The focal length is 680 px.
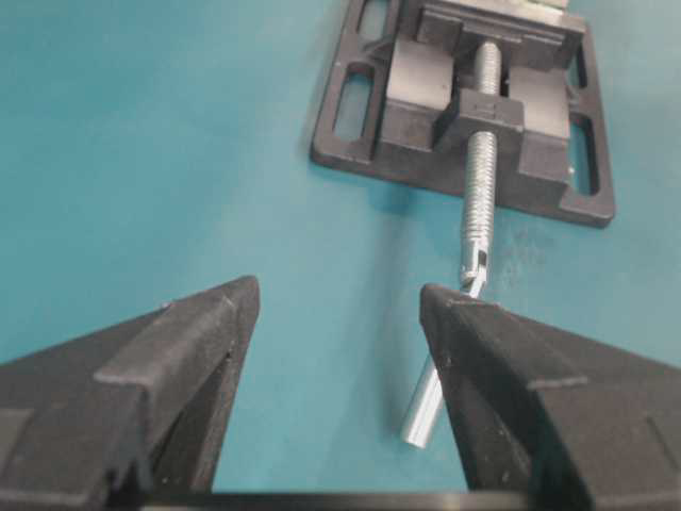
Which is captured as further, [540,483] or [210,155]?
[210,155]

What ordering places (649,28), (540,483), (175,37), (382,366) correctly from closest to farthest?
(540,483)
(382,366)
(175,37)
(649,28)

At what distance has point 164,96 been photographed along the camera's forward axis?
1.239 feet

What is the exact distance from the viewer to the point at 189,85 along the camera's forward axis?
386 mm

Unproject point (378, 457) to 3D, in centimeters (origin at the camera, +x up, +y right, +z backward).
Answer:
(-8.3, 2.0, -27.2)

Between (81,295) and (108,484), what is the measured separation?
0.227 metres

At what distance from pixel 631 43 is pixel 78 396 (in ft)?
1.622

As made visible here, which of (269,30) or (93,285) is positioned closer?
(93,285)

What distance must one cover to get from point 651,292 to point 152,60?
0.994 feet

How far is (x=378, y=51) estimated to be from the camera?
415 mm

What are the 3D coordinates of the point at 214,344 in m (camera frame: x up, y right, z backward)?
(-0.018, -0.022, -0.130)

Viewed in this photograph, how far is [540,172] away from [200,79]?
0.645 ft

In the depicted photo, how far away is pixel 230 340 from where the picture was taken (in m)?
0.144

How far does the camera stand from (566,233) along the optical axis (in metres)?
0.361

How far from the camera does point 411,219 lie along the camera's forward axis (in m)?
0.351

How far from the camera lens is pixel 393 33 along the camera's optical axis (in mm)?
417

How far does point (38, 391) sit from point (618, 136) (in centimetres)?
40.3

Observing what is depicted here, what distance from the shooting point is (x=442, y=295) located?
15.5 centimetres

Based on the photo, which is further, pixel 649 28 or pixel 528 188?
pixel 649 28

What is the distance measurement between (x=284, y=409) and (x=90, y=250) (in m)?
0.116

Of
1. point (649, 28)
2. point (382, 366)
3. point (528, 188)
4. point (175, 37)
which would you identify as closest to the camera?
point (382, 366)

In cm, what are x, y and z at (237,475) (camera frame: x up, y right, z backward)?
(-8.6, -3.5, -26.0)

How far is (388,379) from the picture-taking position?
0.294 meters
